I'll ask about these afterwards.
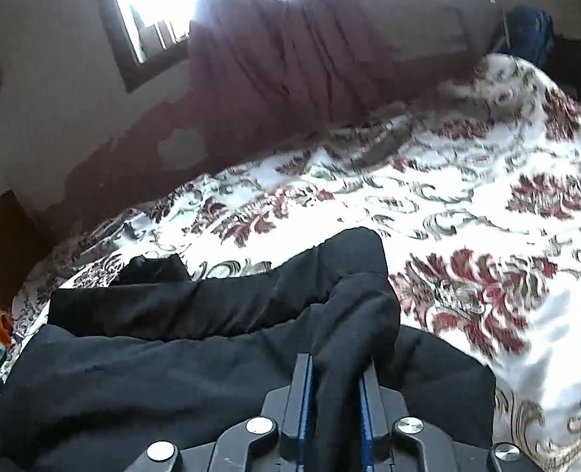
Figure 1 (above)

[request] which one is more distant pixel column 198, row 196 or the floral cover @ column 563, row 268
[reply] pixel column 198, row 196
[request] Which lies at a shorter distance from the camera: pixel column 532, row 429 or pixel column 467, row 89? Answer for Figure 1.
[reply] pixel column 532, row 429
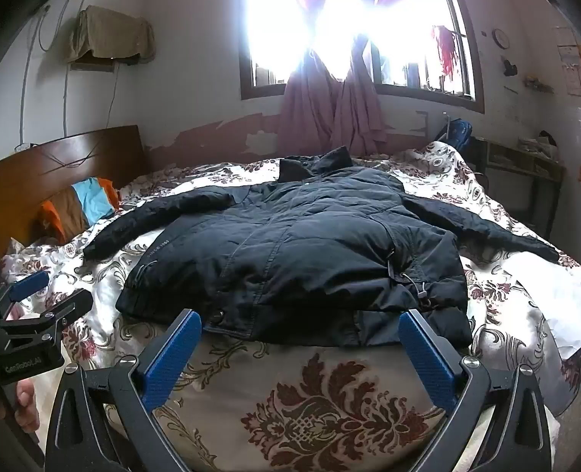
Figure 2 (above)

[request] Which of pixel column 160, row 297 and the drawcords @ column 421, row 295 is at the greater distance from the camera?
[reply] pixel column 160, row 297
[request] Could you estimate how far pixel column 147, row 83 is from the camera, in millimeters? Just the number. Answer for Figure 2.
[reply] 1341
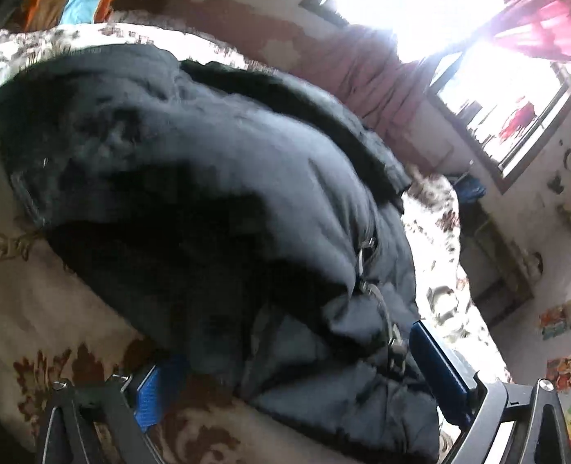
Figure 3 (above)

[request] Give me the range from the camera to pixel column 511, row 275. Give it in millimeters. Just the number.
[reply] 1171
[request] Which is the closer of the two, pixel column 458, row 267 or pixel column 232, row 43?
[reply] pixel column 458, row 267
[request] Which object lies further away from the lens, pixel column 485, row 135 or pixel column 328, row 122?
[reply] pixel column 485, row 135
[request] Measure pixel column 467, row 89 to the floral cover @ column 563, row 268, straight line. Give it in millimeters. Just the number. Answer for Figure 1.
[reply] 757
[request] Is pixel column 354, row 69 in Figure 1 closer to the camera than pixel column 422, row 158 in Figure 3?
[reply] yes
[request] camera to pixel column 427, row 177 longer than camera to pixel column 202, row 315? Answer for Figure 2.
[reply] yes
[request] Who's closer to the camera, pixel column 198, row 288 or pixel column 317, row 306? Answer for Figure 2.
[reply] pixel column 317, row 306
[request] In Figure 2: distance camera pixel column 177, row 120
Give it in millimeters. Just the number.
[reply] 1475
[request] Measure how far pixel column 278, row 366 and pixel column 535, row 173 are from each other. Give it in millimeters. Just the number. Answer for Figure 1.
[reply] 540
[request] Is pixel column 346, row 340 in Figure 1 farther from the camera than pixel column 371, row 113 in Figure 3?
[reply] no
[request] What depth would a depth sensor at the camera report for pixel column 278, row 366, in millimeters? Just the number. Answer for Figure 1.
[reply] 148
